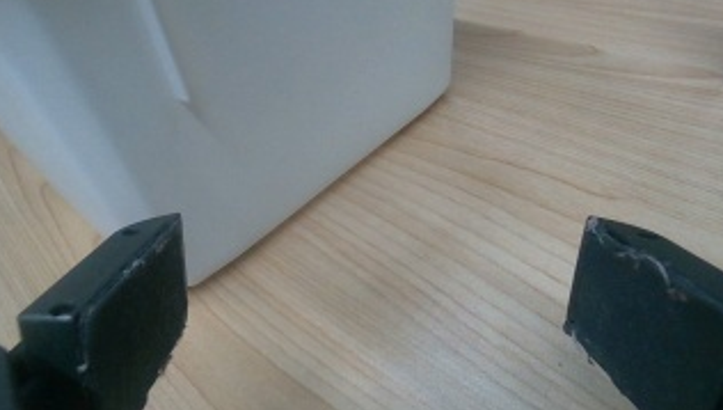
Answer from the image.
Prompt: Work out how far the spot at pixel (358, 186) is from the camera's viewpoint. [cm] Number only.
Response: 20

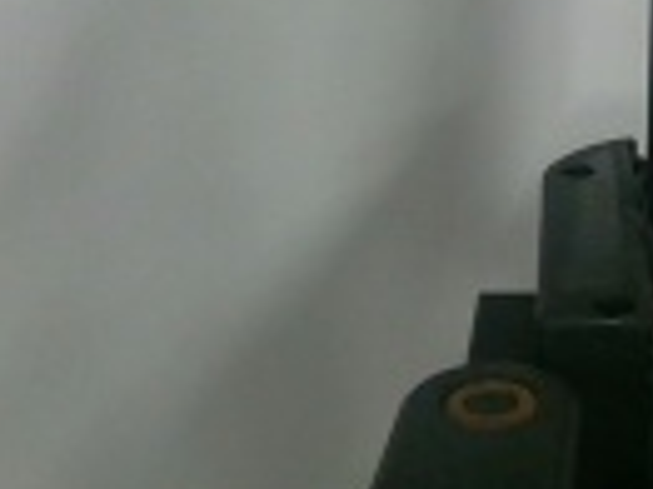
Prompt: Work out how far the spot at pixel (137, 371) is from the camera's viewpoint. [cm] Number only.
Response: 20

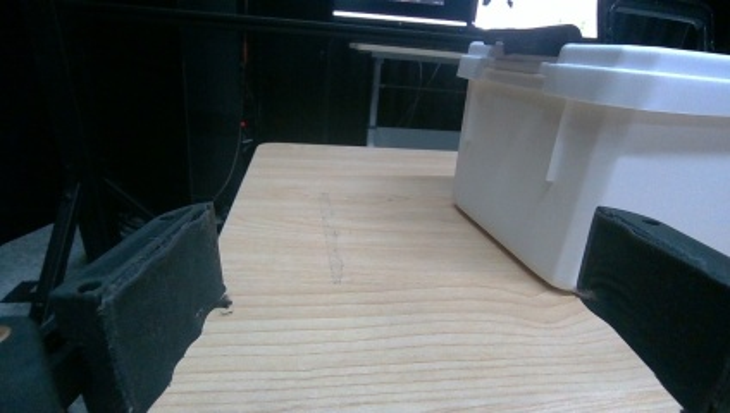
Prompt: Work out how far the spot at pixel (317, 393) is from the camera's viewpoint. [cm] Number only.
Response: 16

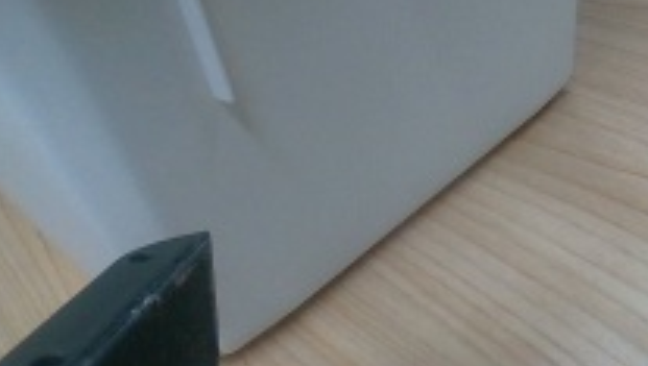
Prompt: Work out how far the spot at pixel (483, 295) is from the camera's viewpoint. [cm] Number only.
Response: 17

